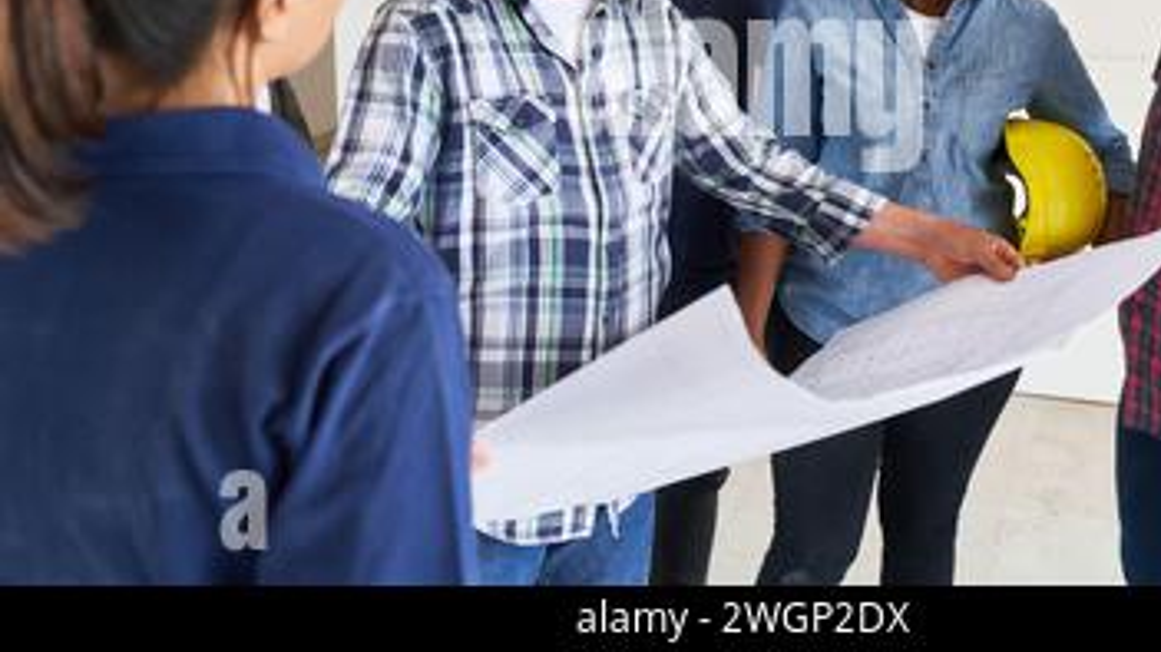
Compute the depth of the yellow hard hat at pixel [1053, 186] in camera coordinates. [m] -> Approximately 2.71 metres.
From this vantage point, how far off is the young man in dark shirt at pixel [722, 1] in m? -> Approximately 3.21 metres.
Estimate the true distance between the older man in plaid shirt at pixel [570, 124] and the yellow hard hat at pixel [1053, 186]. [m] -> Approximately 0.71 metres.
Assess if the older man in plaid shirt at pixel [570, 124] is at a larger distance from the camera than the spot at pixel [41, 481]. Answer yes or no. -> Yes.
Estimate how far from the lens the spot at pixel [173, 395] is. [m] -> Approximately 1.67 metres.
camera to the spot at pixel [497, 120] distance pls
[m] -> Approximately 2.38 metres.
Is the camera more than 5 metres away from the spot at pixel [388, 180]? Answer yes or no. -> No.
